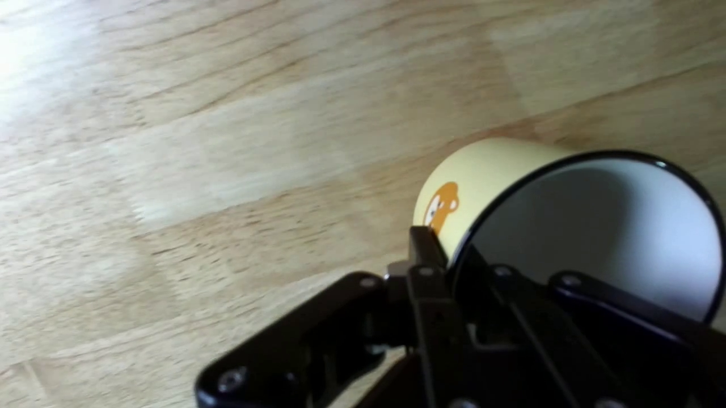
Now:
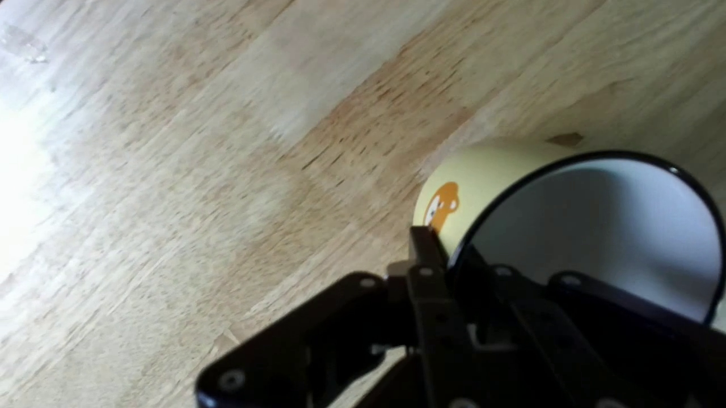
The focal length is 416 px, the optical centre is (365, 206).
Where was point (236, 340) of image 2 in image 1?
[32, 372]
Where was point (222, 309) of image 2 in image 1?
[28, 342]
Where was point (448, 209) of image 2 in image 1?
moved
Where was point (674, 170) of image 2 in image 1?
moved
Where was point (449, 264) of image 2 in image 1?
on the gripper
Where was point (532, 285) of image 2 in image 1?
on the gripper
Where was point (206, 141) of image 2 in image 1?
[67, 195]
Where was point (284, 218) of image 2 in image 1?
[119, 288]
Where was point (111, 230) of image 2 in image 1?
out of view
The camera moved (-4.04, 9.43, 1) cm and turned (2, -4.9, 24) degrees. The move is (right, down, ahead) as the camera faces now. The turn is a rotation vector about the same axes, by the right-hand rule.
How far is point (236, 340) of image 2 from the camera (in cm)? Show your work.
In image 1: (32, 372)
Lens distortion: small
With the camera's turn undone = (32, 372) rotated by (-2, 4.9, -24) degrees = (174, 490)
Shift in y = 490 − 340 = 150 px
Pixels from centre = 490 − 206 = 284 px
Depth = (focal length × move down − pixels from centre × move ahead) / shift = (416 × 9.43 − 284 × 1) / 150 = (3922.88 − 284) / 150 = 3638.88 / 150 = 24.3 cm
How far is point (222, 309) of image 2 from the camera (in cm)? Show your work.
In image 1: (28, 342)
Lens distortion: small
With the camera's turn undone = (28, 342) rotated by (-2, 4.9, -24) degrees = (159, 464)
Shift in y = 464 − 309 = 155 px
Pixels from centre = 464 − 206 = 258 px
Depth = (focal length × move down − pixels from centre × move ahead) / shift = (416 × 9.43 − 258 × 1) / 155 = (3922.88 − 258) / 155 = 3664.88 / 155 = 23.6 cm
